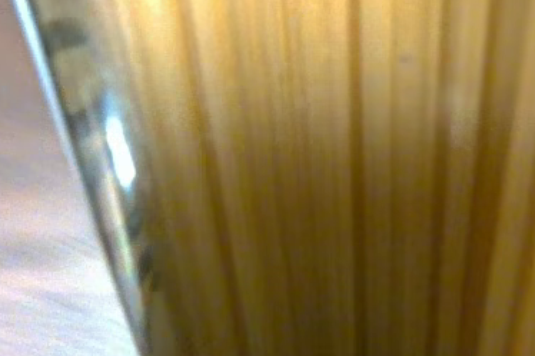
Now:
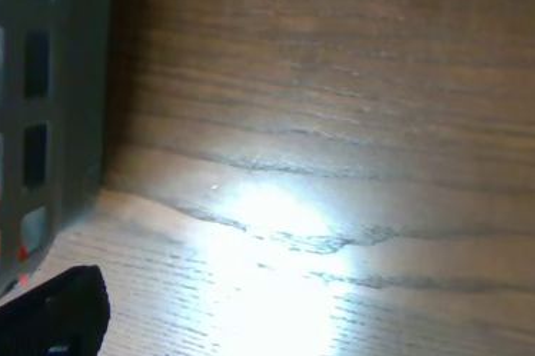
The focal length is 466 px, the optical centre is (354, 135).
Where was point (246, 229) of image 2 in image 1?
out of view
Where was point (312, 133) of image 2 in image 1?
out of view
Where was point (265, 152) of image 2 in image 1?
out of view
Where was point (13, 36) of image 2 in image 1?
out of view
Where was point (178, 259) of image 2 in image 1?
out of view
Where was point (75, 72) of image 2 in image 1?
out of view
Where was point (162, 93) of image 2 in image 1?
out of view
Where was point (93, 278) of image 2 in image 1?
on the gripper
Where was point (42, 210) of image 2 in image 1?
out of view
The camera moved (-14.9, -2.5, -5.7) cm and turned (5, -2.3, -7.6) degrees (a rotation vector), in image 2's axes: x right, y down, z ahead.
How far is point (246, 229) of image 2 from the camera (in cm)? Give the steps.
Same point in image 1: out of view, so can't triangulate
Depth ≈ 22.3 cm
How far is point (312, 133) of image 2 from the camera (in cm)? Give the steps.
Same point in image 1: out of view, so can't triangulate
Depth ≈ 20.7 cm
